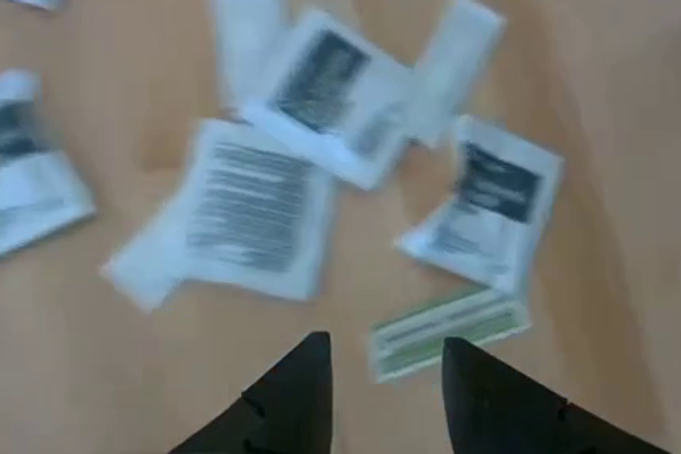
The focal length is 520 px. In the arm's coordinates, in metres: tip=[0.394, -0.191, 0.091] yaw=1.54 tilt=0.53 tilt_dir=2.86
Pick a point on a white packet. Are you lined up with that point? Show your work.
White packet: at (327, 103)
Where the gripper would land: (347, 355)
Error right in the picture: about -0.008 m
Error up in the picture: about 0.090 m
Picture right, in the arm's axes = (cos(yaw), sin(yaw)) = (cos(1.54), sin(1.54)) = (0.031, 1.000)
Picture up, in the arm's axes = (-sin(yaw), cos(yaw)) = (-1.000, 0.031)
Move = error right * picture right + error up * picture up = -0.008 * (0.031, 1.000) + 0.090 * (-1.000, 0.031) = (-0.090, -0.005) m
Target = tip + move = (0.394, -0.191) + (-0.090, -0.005) = (0.304, -0.196) m
Distance to move = sqrt((-0.090)^2 + (-0.005)^2) = 0.090 m
Lined up (within 0.02 m)? 0.090 >= 0.02, so no
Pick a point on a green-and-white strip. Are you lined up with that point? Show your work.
Green-and-white strip: at (481, 316)
Where the gripper would land: (347, 355)
Error right in the picture: about 0.050 m
Error up in the picture: about 0.015 m
Picture right, in the arm's axes = (cos(yaw), sin(yaw)) = (cos(1.54), sin(1.54)) = (0.031, 1.000)
Picture up, in the arm's axes = (-sin(yaw), cos(yaw)) = (-1.000, 0.031)
Move = error right * picture right + error up * picture up = 0.050 * (0.031, 1.000) + 0.015 * (-1.000, 0.031) = (-0.013, 0.050) m
Target = tip + move = (0.394, -0.191) + (-0.013, 0.050) = (0.381, -0.141) m
Distance to move = sqrt((-0.013)^2 + 0.050^2) = 0.052 m
Lined up (within 0.02 m)? 0.052 >= 0.02, so no
